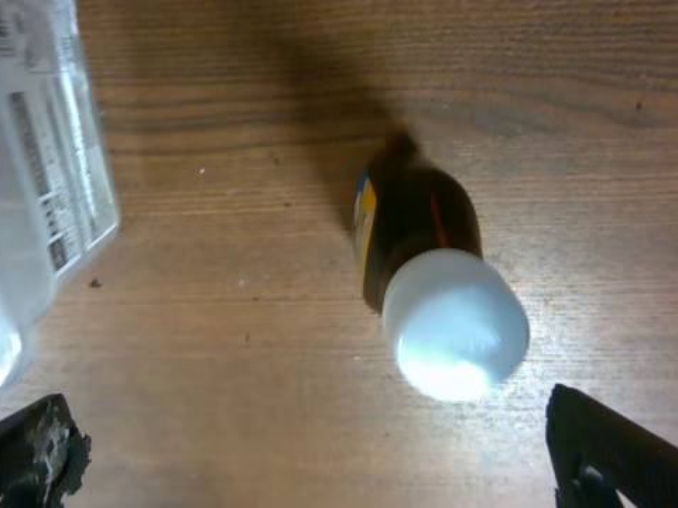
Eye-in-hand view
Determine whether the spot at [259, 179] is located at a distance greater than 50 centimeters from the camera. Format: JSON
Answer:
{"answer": false}
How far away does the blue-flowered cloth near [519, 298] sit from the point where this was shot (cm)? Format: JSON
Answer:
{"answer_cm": null}
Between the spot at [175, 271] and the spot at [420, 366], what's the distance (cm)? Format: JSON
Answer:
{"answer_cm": 14.6}
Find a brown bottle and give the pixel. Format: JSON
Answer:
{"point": [423, 247]}
